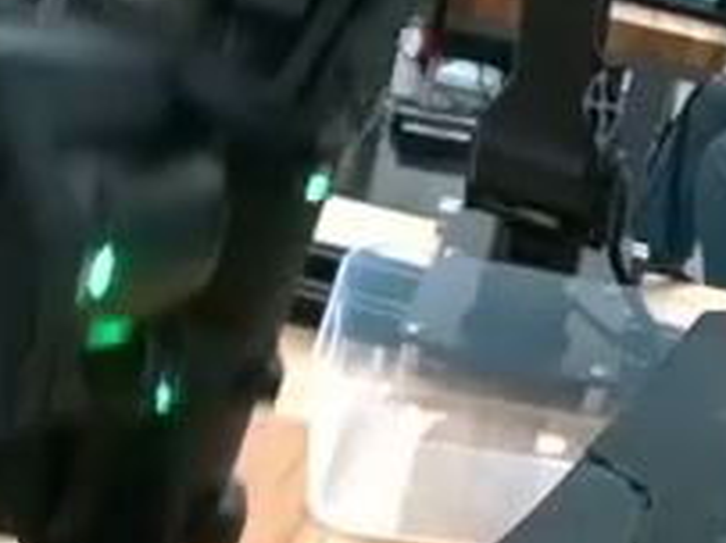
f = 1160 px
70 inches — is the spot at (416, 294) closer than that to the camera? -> Yes.
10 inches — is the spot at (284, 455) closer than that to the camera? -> No.
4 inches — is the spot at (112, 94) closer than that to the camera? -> No.
